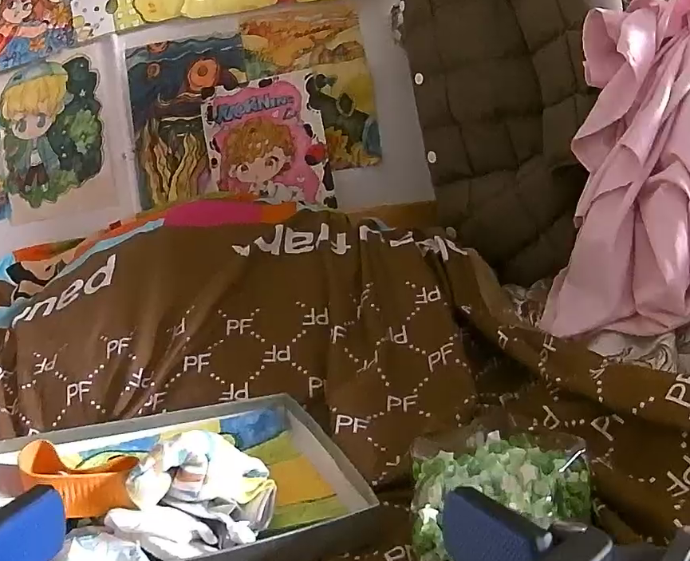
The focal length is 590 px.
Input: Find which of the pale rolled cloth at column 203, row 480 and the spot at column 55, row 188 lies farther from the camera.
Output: The spot at column 55, row 188.
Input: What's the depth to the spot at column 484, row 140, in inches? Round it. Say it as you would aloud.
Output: Thirty-six inches.
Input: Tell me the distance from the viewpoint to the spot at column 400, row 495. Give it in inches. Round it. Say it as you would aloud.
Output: Eighteen inches.
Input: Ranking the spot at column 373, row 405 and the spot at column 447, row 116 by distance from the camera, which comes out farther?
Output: The spot at column 447, row 116.
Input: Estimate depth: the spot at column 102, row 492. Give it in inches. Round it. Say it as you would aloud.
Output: Fifteen inches.
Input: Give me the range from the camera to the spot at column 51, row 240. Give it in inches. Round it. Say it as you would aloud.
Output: Forty-eight inches.
